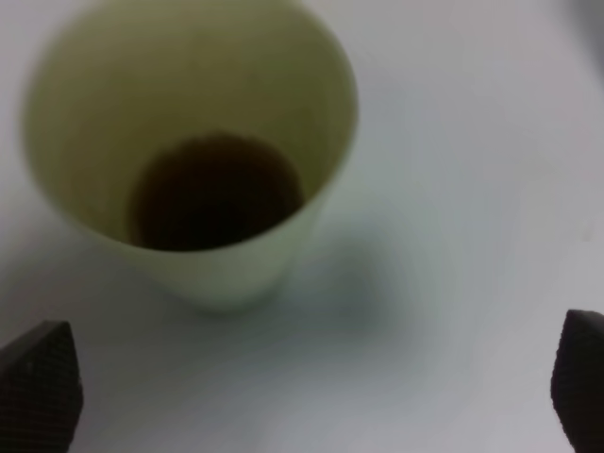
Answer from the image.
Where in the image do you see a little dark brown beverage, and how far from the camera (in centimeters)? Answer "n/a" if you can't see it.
[212, 193], 21.6 cm
